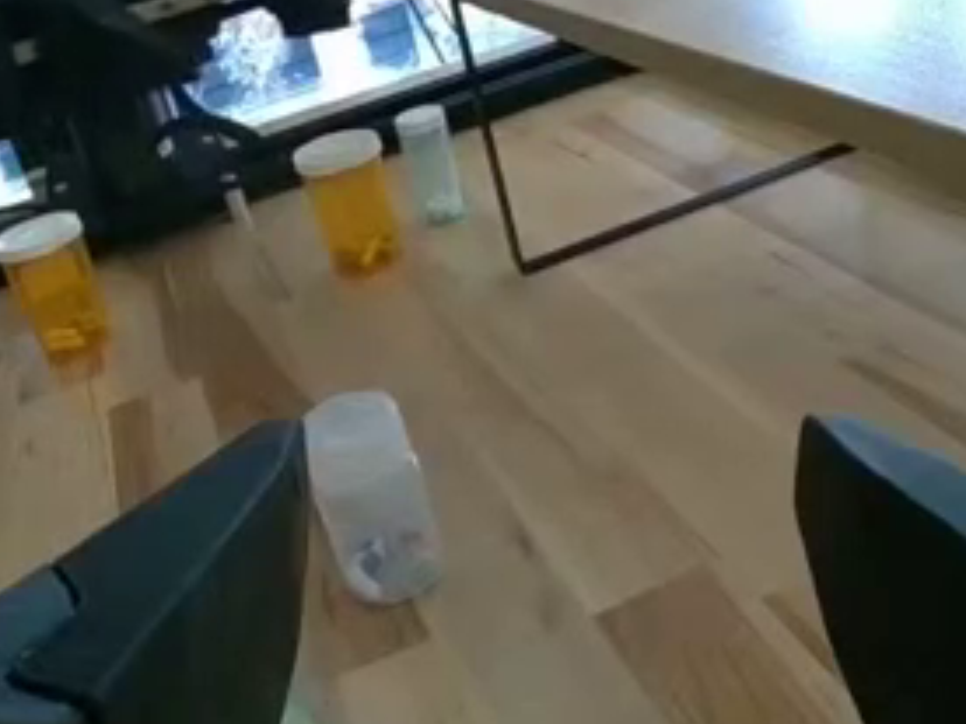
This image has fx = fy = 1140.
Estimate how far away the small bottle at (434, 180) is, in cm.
62.3
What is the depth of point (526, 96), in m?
0.782
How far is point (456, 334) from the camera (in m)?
0.504
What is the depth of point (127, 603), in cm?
6.8
